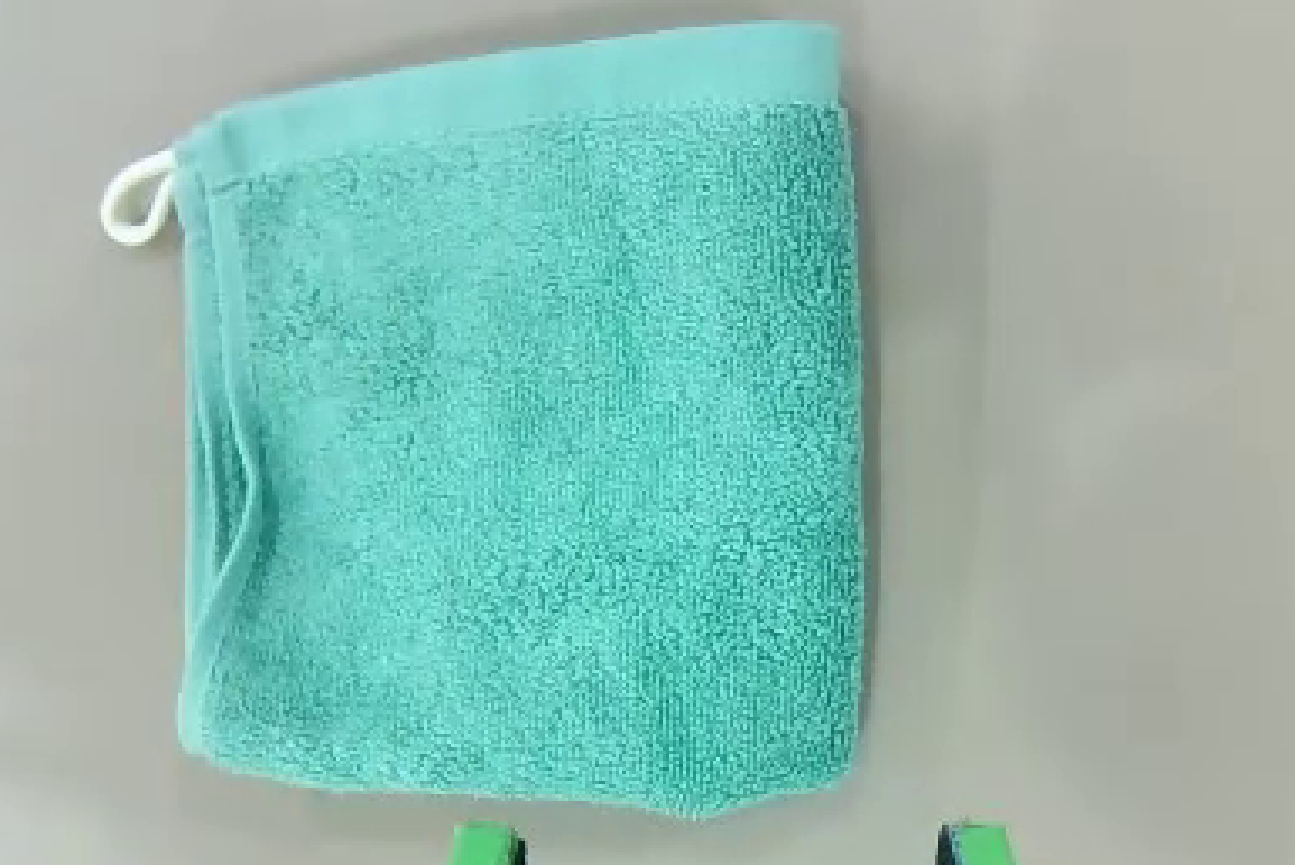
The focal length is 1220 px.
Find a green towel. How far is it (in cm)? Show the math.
Pixel: (529, 304)
Opposite edges: (517, 53), (522, 797)
Apparent span = √((522 - 517)² + (797 - 53)²) = 744 px
Real span ≈ 17.9 cm
Distance = focal length × real span / apparent span = 1220 × 17.9 / 744 = 29.4 cm
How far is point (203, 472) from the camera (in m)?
0.31
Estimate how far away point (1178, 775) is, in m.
0.28
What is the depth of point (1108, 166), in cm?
26.0
